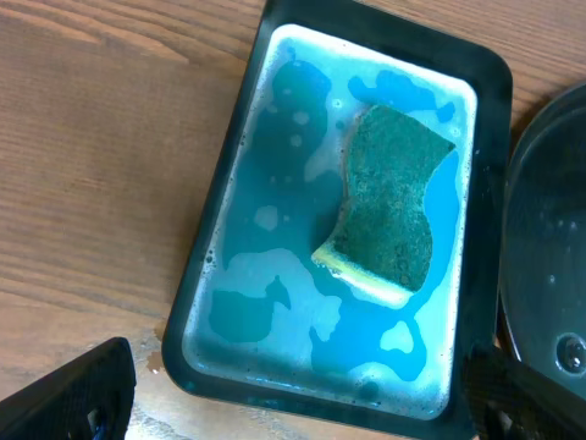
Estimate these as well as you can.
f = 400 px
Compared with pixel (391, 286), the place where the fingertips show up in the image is lower.
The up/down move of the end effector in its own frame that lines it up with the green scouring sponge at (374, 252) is 52 mm down.
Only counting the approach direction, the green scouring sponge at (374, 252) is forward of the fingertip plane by 139 mm.
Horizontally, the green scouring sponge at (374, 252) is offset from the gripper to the right.
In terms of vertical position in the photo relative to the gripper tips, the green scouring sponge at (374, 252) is further up.
